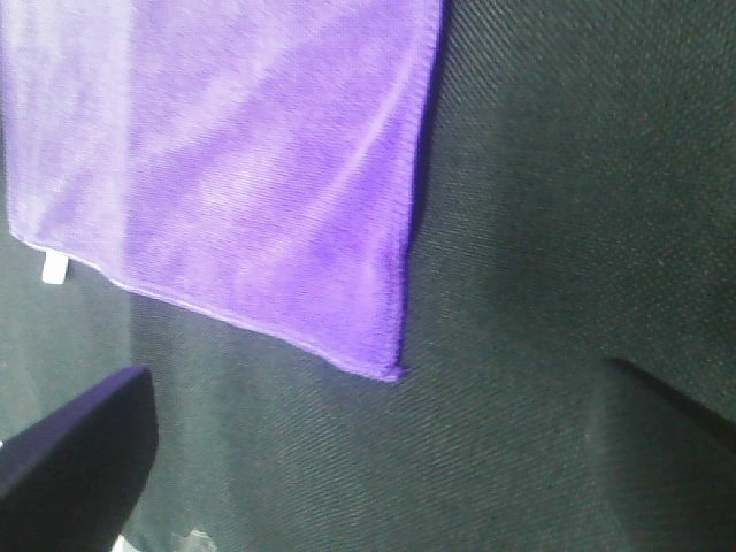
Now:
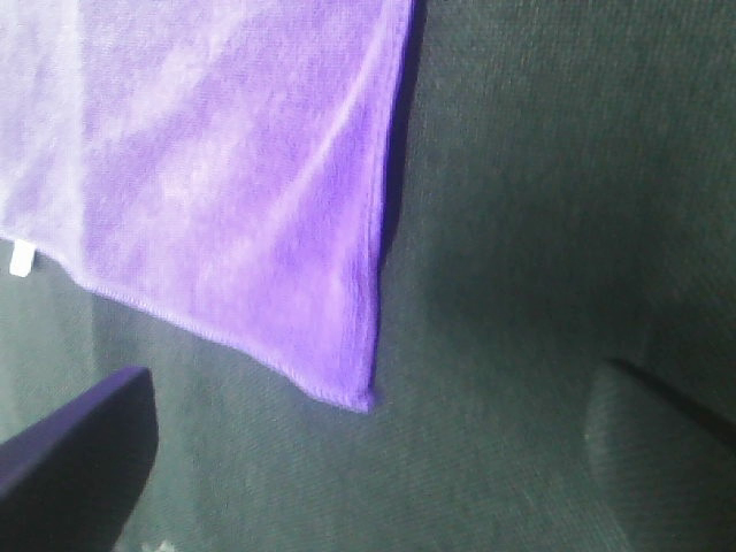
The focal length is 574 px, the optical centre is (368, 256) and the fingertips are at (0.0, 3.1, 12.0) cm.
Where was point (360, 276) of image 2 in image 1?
[391, 263]
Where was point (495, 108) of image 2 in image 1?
[509, 118]
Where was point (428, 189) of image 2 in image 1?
[451, 187]
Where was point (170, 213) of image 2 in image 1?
[211, 218]
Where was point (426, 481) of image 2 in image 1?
[449, 442]
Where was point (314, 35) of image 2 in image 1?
[350, 61]
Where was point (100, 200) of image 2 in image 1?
[143, 209]
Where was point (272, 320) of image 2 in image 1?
[307, 307]
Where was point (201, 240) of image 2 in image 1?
[241, 241]
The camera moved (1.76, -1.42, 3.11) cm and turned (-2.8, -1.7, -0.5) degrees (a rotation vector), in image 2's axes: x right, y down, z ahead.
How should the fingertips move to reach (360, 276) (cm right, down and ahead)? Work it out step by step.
In image 1: (391, 263)
Lens distortion: small
Without the rotation = (391, 263) rotated by (2.8, 1.7, 0.5) degrees = (408, 235)
Disparity in x = 408 − 360 = 48 px
Pixels from centre = 408 − 368 = 40 px
Depth = (focal length × move right − pixels from centre × move ahead) / disparity = (574 × 1.76 − 40 × 3.11) / 48 = (1010.24 − 124.4) / 48 = 885.84 / 48 = 18.5 cm
Right of the camera = (x − centre x) × depth / focal length = (360 − 368) × 18.5 / 574 = -0.3 cm
Down from the camera = (y − centre y) × depth / focal length = (276 − 256) × 18.5 / 574 = 0.6 cm
From the fingertips = (right, down, depth) − fingertips = (-0.3, 0.6, 18.5) − (0.0, 3.1, 12.0) = (-0.3, -2.5, 6.5) cm
Between the fingers? no
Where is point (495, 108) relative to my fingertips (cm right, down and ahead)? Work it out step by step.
In image 1: (509, 118)
Lens distortion: small
Without the rotation = (509, 118) rotated by (2.8, 1.7, 0.5) degrees = (531, 88)
Disparity in x = 531 − 495 = 36 px
Pixels from centre = 531 − 368 = 163 px
Depth = (focal length × move right − pixels from centre × move ahead) / disparity = (574 × 1.76 − 163 × 3.11) / 36 = (1010.24 − 506.93) / 36 = 503.31 / 36 = 14.0 cm
Right of the camera = (x − centre x) × depth / focal length = (495 − 368) × 14.0 / 574 = 3.1 cm
Down from the camera = (y − centre y) × depth / focal length = (108 − 256) × 14.0 / 574 = -3.6 cm
From the fingertips = (right, down, depth) − fingertips = (3.1, -3.6, 14.0) − (0.0, 3.1, 12.0) = (3.1, -6.7, 2.0) cm
Between the fingers? no
